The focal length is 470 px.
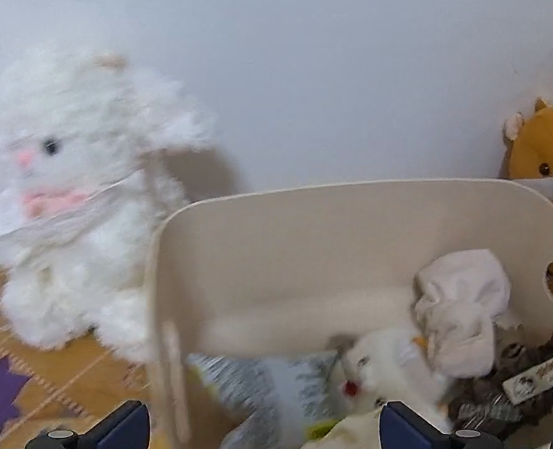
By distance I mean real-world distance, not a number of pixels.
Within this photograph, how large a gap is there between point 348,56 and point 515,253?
211mm

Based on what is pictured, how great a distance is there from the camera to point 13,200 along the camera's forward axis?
283 mm

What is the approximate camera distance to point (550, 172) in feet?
1.248

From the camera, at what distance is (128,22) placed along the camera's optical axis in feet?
1.025

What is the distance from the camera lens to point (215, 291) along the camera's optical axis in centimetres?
34.0

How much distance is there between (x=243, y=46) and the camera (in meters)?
0.344

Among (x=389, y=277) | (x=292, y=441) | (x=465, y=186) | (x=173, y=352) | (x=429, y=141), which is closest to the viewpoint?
(x=292, y=441)

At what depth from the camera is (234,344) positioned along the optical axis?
352 mm

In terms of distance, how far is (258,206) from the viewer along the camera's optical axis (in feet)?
1.014

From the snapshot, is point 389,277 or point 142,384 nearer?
point 142,384

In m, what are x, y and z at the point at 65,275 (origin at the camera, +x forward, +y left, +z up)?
(0.309, 0.150, -0.032)

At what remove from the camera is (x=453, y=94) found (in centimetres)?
40.0

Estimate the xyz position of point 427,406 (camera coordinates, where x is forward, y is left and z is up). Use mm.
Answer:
(257, -92, -107)

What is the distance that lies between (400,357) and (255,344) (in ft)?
0.385

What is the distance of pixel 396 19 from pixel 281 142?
14.6cm

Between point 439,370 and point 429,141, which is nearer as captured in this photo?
point 439,370

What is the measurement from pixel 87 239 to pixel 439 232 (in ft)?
0.851

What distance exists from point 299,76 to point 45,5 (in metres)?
0.205

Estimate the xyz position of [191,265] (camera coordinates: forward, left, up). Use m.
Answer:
(0.313, 0.057, -0.027)

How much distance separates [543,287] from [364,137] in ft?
0.663

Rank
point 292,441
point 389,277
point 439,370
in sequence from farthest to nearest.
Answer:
point 389,277
point 439,370
point 292,441

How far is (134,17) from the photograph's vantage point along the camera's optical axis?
311 millimetres
